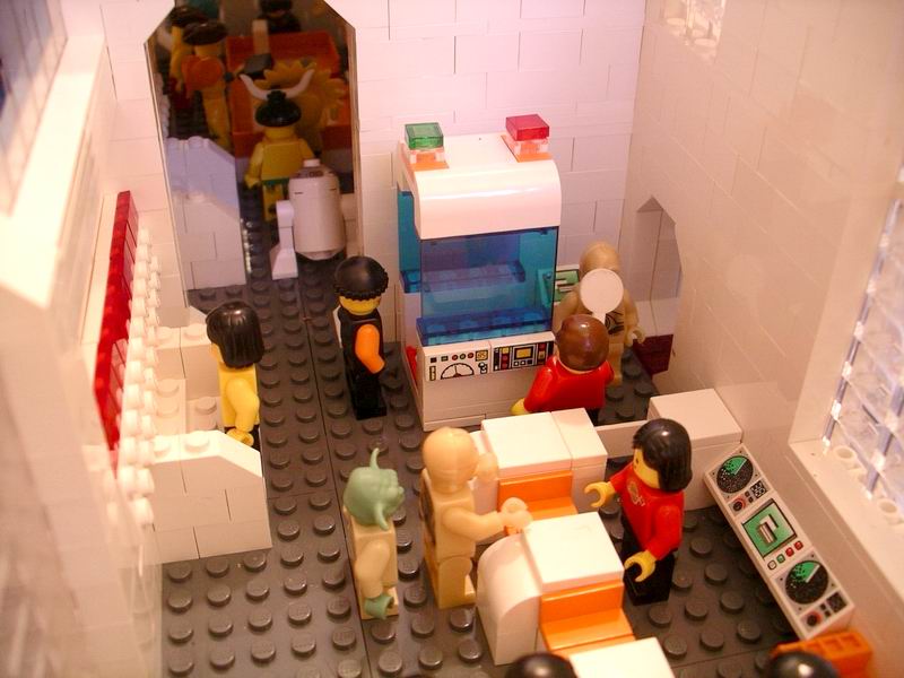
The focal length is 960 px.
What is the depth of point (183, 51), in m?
0.389
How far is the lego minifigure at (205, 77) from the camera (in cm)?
37.7
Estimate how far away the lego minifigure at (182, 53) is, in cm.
39.5
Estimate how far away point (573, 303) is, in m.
0.248
